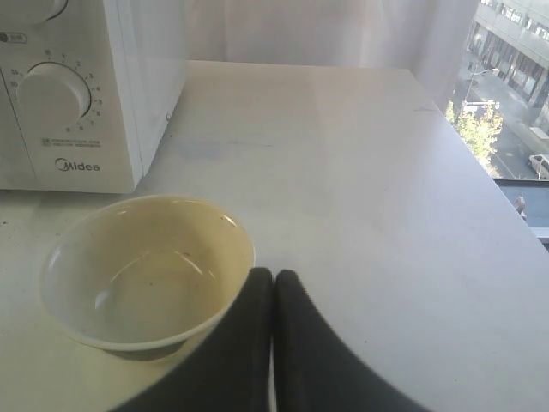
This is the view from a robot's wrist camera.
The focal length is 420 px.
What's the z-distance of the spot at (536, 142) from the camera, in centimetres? About 180.7 centimetres.
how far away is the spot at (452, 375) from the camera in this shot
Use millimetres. About 264 millimetres.
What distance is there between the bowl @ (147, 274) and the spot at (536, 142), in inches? About 76.0 inches.
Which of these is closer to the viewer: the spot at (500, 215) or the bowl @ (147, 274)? The bowl @ (147, 274).
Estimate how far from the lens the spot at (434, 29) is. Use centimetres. About 71.5 centimetres.
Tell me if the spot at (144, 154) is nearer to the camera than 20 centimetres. Nope.
